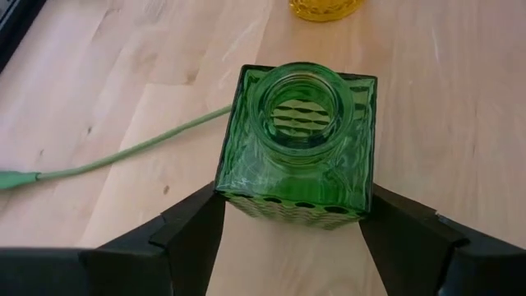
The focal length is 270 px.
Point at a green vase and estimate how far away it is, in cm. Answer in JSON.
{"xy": [294, 175], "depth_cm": 8.2}
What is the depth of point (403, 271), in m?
0.07
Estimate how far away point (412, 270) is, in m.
0.07
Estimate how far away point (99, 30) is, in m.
0.27
